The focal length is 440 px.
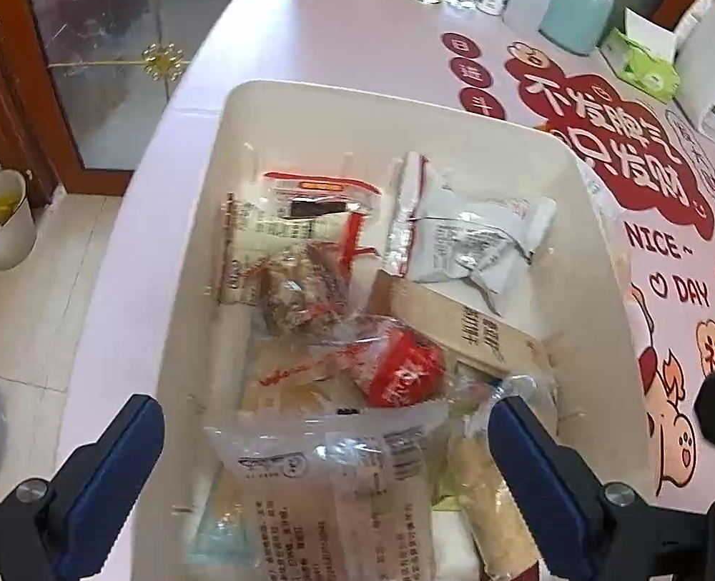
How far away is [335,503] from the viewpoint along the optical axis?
0.162m

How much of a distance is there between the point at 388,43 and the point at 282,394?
0.429 m

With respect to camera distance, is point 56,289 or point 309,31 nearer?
point 309,31

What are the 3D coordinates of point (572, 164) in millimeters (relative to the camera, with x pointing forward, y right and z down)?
(279, 155, -88)

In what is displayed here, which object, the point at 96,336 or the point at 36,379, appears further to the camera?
the point at 36,379

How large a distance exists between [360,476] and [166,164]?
0.898 feet

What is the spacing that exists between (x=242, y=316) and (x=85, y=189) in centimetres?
114.4

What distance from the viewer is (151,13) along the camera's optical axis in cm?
65.8

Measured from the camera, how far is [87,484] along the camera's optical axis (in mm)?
68

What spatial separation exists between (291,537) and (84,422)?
0.146m

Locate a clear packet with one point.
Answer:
(344, 512)

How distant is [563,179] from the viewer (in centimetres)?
29.1

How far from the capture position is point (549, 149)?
0.289 metres

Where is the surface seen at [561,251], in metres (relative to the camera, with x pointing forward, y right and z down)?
(0.288, 0.146, -0.027)

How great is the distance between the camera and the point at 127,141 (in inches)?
37.87

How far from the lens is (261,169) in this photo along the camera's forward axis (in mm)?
312

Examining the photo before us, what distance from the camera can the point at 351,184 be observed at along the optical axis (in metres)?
0.314

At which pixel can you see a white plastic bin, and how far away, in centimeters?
[567,209], 28.5 centimeters

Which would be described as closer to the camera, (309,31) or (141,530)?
(141,530)
